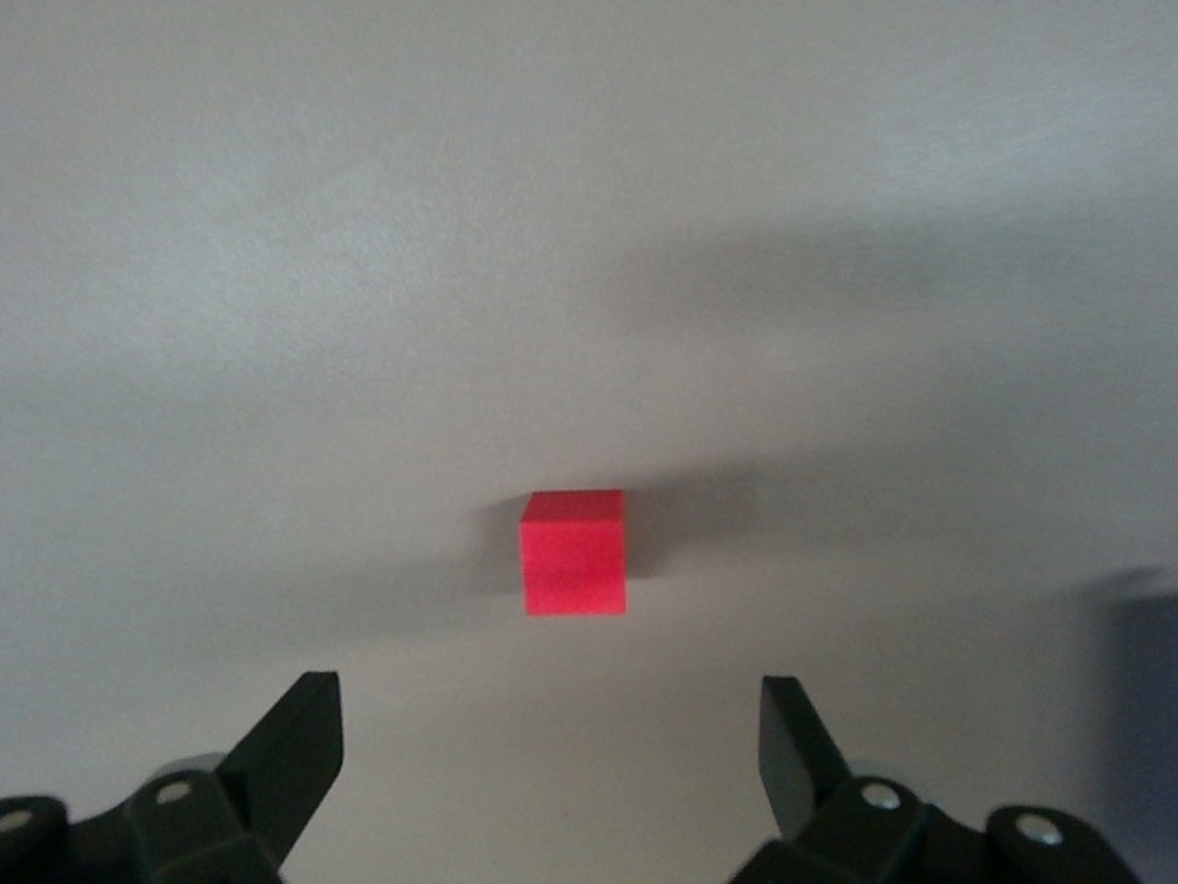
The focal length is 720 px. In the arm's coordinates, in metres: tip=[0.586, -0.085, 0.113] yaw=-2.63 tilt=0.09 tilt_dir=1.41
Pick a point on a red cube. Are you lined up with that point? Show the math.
Red cube: pixel (571, 529)
Going straight down, the gripper lands at: (574, 606)
Error right in the image ≈ 0.000 m
Error up in the image ≈ 0.026 m
Image right, in the arm's axes = (cos(yaw), sin(yaw)) = (cos(-2.63), sin(-2.63)) = (-0.872, -0.490)
Image up, in the arm's axes = (-sin(yaw), cos(yaw)) = (0.490, -0.872)
Move = error right × image right + error up × image up = 0.000 × (-0.872, -0.490) + 0.026 × (0.490, -0.872) = (0.013, -0.023) m
Goal = tip + move = (0.586, -0.085) + (0.013, -0.023) = (0.599, -0.108) m
Length of the move = √(0.013² + (-0.023)²) = 0.026 m
Lined up (within 0.02 m)? 0.026 ≥ 0.02, so no
